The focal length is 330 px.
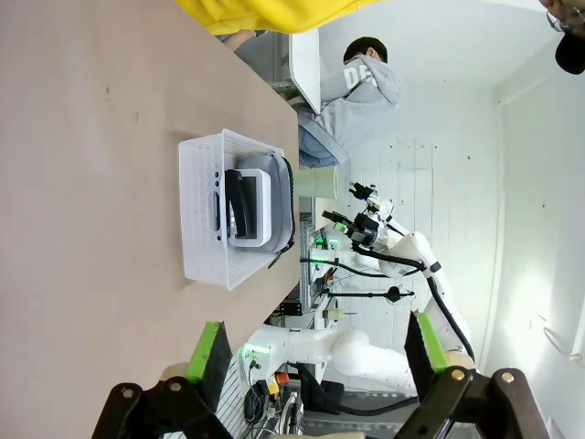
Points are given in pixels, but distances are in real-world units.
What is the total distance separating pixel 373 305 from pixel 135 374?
3.462m

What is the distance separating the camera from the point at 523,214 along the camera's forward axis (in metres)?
2.590

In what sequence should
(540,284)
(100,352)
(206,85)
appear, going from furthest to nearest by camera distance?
(540,284) > (206,85) > (100,352)

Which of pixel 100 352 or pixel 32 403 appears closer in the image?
pixel 32 403

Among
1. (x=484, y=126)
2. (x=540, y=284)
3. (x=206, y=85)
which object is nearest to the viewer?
(x=206, y=85)

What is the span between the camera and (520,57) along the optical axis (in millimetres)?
2044

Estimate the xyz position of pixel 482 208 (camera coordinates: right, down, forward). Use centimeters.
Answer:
(203.3, -16.6, 316.3)

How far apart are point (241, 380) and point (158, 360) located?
0.661 meters

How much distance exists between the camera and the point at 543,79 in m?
1.965

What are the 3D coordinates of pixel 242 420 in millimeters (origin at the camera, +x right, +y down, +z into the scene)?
(-166, 652, 967)

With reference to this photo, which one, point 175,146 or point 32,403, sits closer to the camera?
point 32,403

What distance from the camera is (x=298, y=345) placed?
981mm

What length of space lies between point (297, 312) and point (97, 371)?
6.781ft

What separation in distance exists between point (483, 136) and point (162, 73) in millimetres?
3594

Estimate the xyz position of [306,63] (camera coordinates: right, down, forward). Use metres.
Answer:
(0.059, -0.677, 1.286)

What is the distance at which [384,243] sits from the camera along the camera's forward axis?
1043 mm

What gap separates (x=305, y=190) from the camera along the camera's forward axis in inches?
34.52

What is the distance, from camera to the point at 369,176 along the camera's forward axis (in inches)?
139.31

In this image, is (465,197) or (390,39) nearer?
(390,39)

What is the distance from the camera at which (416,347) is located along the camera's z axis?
11.4cm

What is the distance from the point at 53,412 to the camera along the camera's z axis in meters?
0.209

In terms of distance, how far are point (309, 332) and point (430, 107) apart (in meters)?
3.116

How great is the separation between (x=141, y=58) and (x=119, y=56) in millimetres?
40
